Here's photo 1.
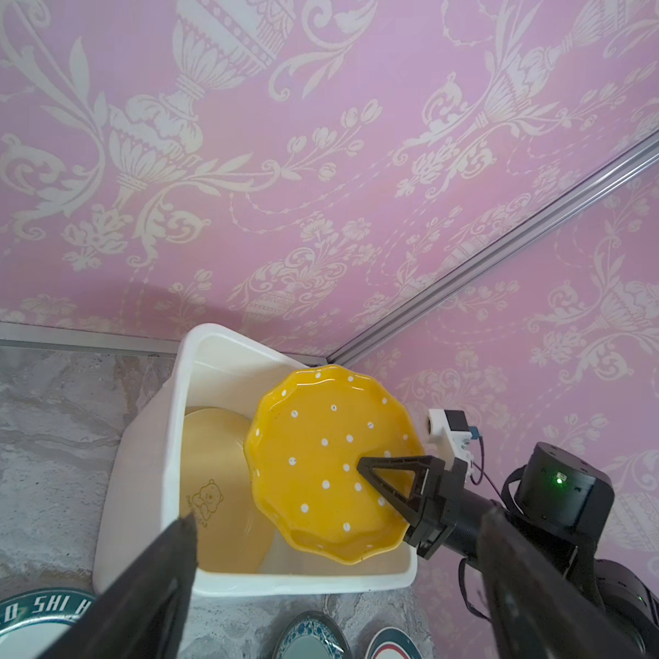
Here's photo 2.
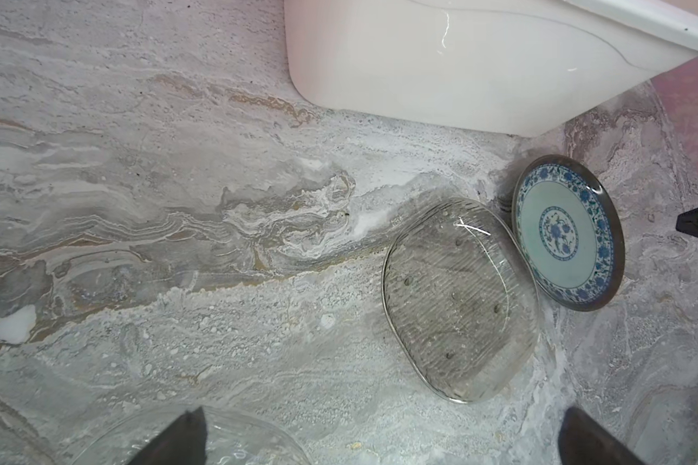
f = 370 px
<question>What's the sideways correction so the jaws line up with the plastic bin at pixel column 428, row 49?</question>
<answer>Right 0.030 meters.</answer>
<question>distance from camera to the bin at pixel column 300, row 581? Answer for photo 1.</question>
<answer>0.313 meters.</answer>
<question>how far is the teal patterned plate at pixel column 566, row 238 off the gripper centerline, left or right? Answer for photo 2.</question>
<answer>Right 0.193 meters.</answer>
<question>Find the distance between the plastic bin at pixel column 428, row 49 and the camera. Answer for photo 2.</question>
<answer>0.234 meters.</answer>
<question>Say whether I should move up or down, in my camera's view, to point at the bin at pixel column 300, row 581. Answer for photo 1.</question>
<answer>Down.</answer>
